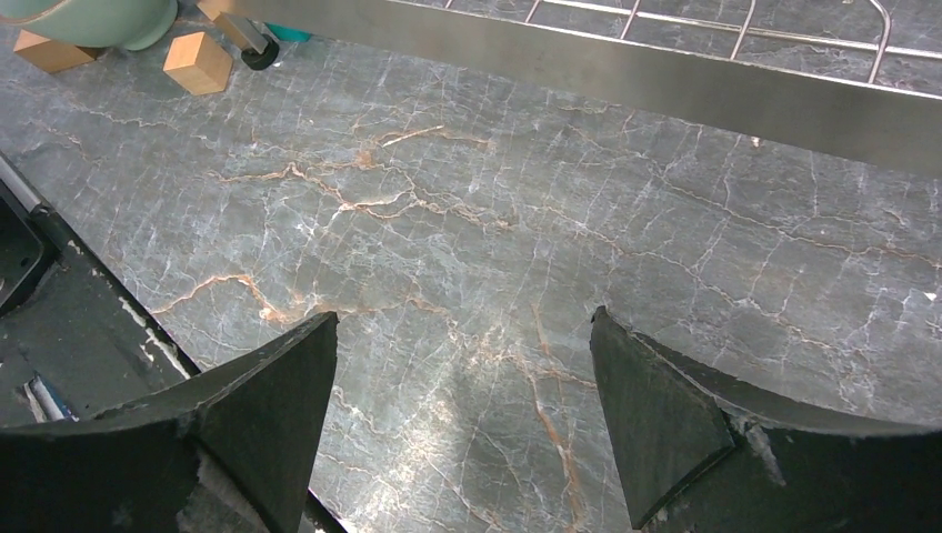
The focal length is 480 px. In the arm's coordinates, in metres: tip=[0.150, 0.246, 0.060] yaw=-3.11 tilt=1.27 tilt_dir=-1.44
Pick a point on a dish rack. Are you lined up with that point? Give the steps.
Dish rack: pixel (864, 121)
Going straight down, the gripper lands at: (503, 353)
Offset right in the image ≈ 0.111 m
Offset up in the image ≈ 0.040 m
Image right, in the arm's axes = (cos(yaw), sin(yaw)) = (cos(-3.11), sin(-3.11)) = (-1.000, -0.032)
Image up, in the arm's axes = (-sin(yaw), cos(yaw)) = (0.032, -1.000)
Move = offset right × image right + offset up × image up = 0.111 × (-1.000, -0.032) + 0.040 × (0.032, -1.000) = (-0.110, -0.044) m
Target = tip + move = (0.150, 0.246) + (-0.110, -0.044) = (0.040, 0.202) m
Distance to move = √((-0.110)² + (-0.044)²) = 0.118 m
Lined up (within 0.02 m)? 0.118 ≥ 0.02, so no
